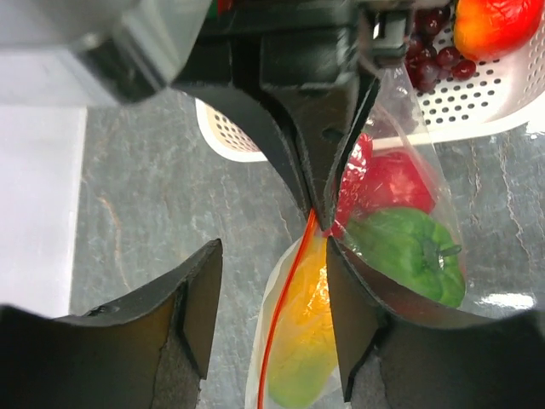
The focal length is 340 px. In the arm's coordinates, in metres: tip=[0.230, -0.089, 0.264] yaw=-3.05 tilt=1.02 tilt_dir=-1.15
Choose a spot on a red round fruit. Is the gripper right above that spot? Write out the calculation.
Red round fruit: pixel (447, 59)
Where the gripper would land: (385, 233)
Offset right in the image ≈ 0.071 m
Offset up in the image ≈ 0.168 m
Image right, in the arm's axes = (cos(yaw), sin(yaw)) = (cos(-3.05), sin(-3.05)) = (-0.996, -0.091)
Image up, in the arm's axes = (-sin(yaw), cos(yaw)) = (0.091, -0.996)
Move = offset right × image right + offset up × image up = 0.071 × (-0.996, -0.091) + 0.168 × (0.091, -0.996) = (-0.055, -0.174) m
Goal = tip + move = (0.230, -0.089) + (-0.055, -0.174) = (0.175, -0.263) m
Distance to move = √((-0.055)² + (-0.174)²) = 0.182 m
Lined up (within 0.02 m)? 0.182 ≥ 0.02, so no
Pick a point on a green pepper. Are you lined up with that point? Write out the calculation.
Green pepper: pixel (400, 242)
Where the gripper would land: (385, 233)
Offset right in the image ≈ 0.040 m
Offset up in the image ≈ -0.001 m
Image right, in the arm's axes = (cos(yaw), sin(yaw)) = (cos(-3.05), sin(-3.05)) = (-0.996, -0.091)
Image up, in the arm's axes = (-sin(yaw), cos(yaw)) = (0.091, -0.996)
Move = offset right × image right + offset up × image up = 0.040 × (-0.996, -0.091) + (-0.001) × (0.091, -0.996) = (-0.040, -0.003) m
Goal = tip + move = (0.230, -0.089) + (-0.040, -0.003) = (0.190, -0.092) m
Distance to move = √((-0.040)² + (-0.003)²) = 0.040 m
Lined up (within 0.02 m)? 0.040 ≥ 0.02, so no
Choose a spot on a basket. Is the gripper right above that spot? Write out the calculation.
Basket: pixel (502, 97)
Where the gripper would land: (385, 233)
Offset right in the image ≈ 0.117 m
Offset up in the image ≈ 0.135 m
Image right, in the arm's axes = (cos(yaw), sin(yaw)) = (cos(-3.05), sin(-3.05)) = (-0.996, -0.091)
Image up, in the arm's axes = (-sin(yaw), cos(yaw)) = (0.091, -0.996)
Move = offset right × image right + offset up × image up = 0.117 × (-0.996, -0.091) + 0.135 × (0.091, -0.996) = (-0.104, -0.145) m
Goal = tip + move = (0.230, -0.089) + (-0.104, -0.145) = (0.126, -0.234) m
Distance to move = √((-0.104)² + (-0.145)²) = 0.178 m
Lined up (within 0.02 m)? 0.178 ≥ 0.02, so no
